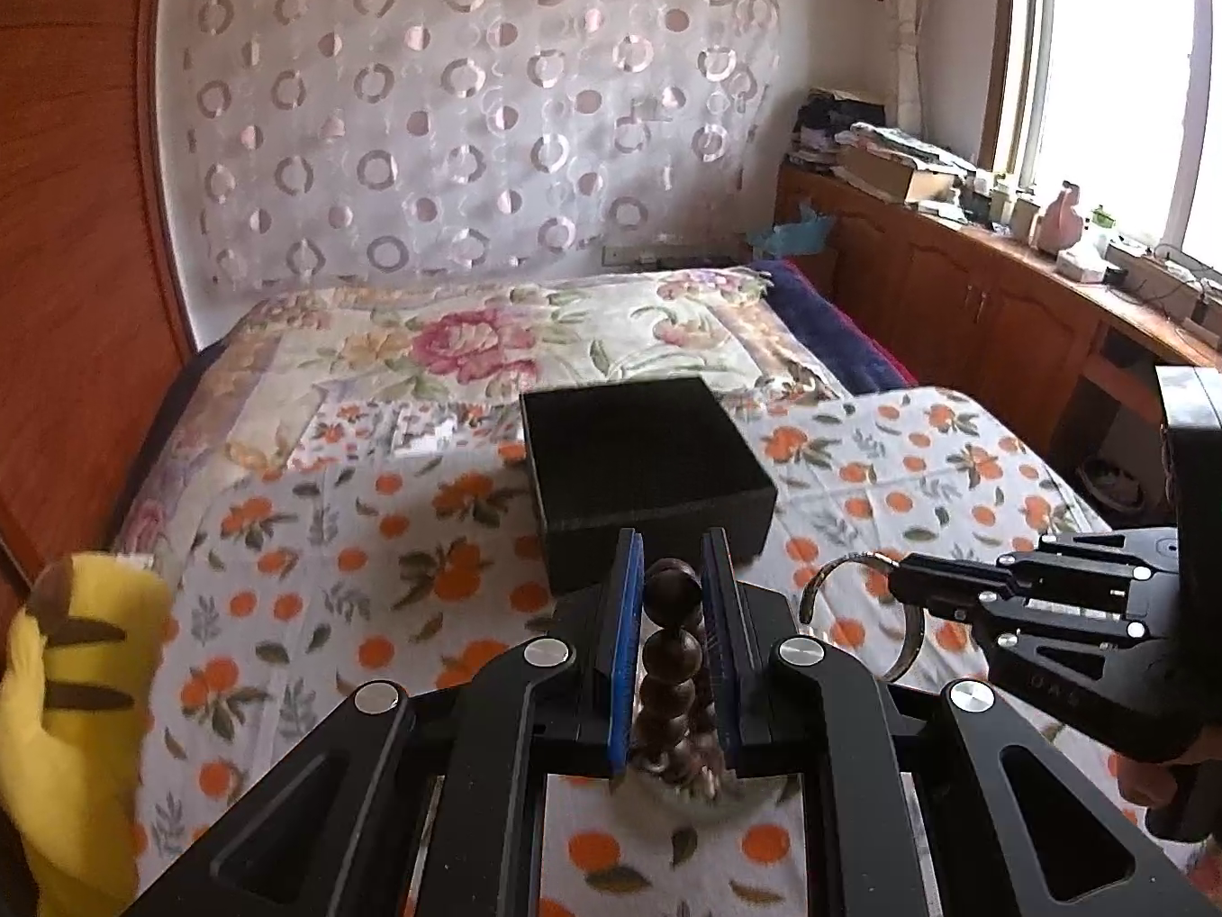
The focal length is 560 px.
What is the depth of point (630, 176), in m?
2.000
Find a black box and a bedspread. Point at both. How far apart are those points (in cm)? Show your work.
Black box: at (656, 459), depth: about 31.5 cm
Bedspread: at (336, 576), depth: about 27.9 cm
Difference in the image plane: about 20.6 cm
Depth difference = 31.5 - 27.9 = 3.6 cm
Distance = sqrt(difference in the image plane^2 + depth difference^2) = sqrt(20.6^2 + 3.6^2) = 20.9 cm
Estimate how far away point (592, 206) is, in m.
2.023
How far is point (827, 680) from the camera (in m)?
0.070
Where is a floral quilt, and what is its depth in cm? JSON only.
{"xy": [466, 345], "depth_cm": 107.6}
